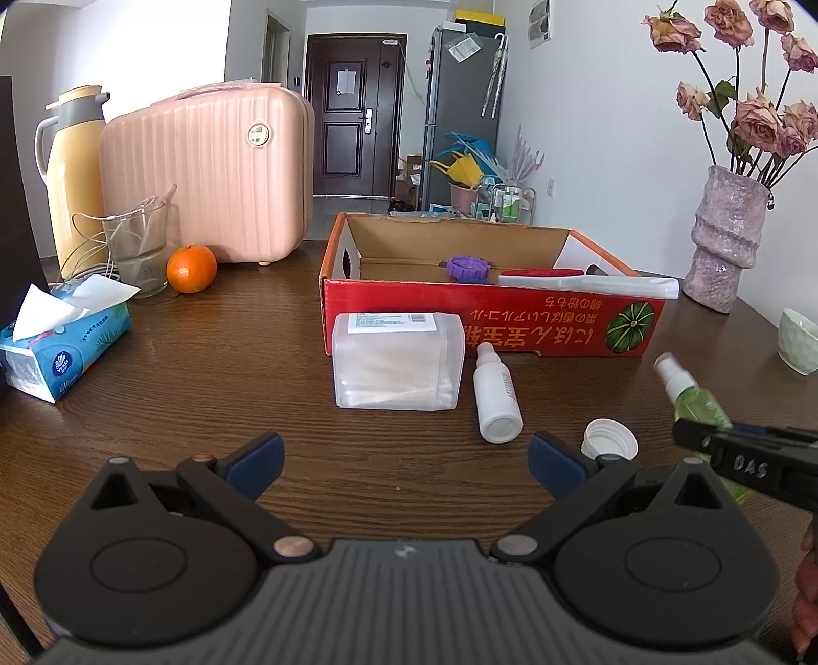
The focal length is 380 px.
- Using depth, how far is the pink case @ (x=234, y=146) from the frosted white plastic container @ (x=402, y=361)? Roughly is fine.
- Roughly 34 cm in a straight line.
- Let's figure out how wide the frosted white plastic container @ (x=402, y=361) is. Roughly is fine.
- Close to 8 cm.
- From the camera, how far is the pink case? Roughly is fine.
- Its depth is about 38 cm.
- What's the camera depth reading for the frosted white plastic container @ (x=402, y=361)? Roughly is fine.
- Roughly 24 cm.
